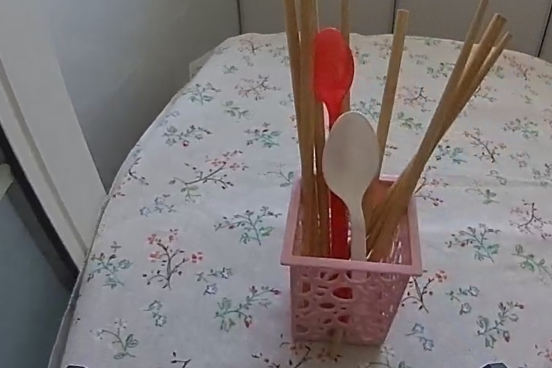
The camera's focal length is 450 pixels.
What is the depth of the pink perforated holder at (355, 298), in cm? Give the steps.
Physical size ~ 7.1 cm
Opposite edges: (281, 259), (408, 278)
Size in pixels = sqrt((408 - 281)**2 + (278 - 259)**2) = 128 px
Depth = focal length * physical size / size in pixels = 450 * 7.1 / 128 = 25.0 cm
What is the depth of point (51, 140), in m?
0.295
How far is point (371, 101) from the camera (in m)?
0.515
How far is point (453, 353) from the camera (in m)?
0.309
